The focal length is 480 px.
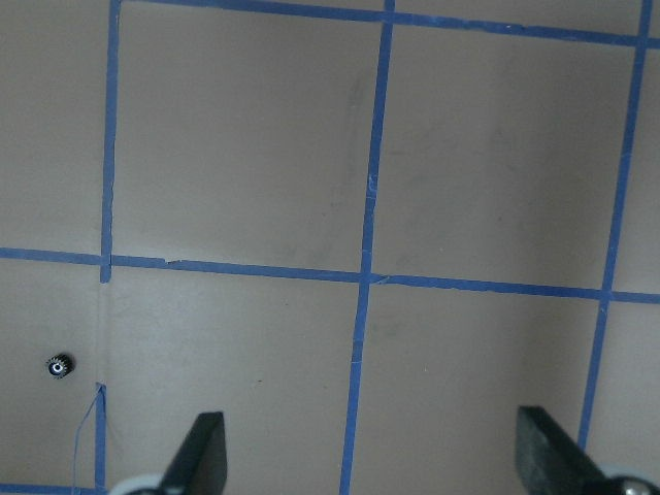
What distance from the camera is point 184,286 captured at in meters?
0.456

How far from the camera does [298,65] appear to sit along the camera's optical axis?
17.10 inches

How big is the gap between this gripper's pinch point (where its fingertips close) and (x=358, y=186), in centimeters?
31.2

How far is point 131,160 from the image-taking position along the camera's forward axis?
441mm

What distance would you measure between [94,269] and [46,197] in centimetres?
7.9

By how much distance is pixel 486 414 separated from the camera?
0.481m

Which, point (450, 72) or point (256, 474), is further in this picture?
point (256, 474)

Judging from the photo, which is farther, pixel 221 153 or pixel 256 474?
pixel 256 474

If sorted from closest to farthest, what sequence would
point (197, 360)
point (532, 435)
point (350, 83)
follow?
1. point (532, 435)
2. point (350, 83)
3. point (197, 360)

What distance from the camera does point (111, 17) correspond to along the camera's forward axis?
42.5cm

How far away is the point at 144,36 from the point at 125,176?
126 mm

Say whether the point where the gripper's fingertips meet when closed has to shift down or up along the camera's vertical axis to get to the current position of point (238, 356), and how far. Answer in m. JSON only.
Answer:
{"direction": "down", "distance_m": 0.048}

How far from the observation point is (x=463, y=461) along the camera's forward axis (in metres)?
0.487

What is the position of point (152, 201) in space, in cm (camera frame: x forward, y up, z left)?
(44.6, 4.3, 16.7)

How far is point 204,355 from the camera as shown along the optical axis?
0.465 m

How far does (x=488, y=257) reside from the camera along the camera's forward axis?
0.461 metres

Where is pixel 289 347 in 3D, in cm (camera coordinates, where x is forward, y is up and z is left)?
(46.7, -9.7, 4.2)

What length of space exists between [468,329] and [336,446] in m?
0.176

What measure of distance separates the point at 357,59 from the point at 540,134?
18.5 centimetres

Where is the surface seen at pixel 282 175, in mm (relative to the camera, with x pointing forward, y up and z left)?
(446, 67, 47)

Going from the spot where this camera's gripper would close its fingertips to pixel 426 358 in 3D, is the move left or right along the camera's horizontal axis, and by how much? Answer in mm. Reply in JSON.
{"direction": "right", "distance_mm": 81}

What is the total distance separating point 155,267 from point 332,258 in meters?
0.168

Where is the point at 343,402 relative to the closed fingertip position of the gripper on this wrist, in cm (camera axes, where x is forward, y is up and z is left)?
(31.5, -9.6, 0.0)

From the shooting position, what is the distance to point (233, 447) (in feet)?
1.568

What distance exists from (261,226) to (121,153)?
0.144 metres

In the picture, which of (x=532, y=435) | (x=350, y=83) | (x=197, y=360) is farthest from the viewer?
(x=197, y=360)
